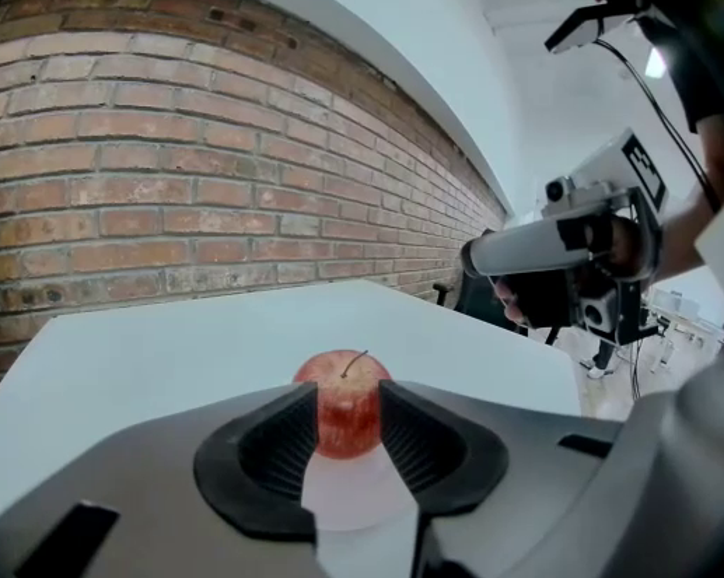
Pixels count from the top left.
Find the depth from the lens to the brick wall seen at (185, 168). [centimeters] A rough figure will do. 28 centimetres
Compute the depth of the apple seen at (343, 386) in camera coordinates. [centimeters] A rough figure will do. 11 centimetres
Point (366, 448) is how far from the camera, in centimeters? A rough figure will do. 11 centimetres
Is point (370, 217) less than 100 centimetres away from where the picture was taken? yes
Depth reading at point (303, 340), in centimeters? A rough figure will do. 30 centimetres
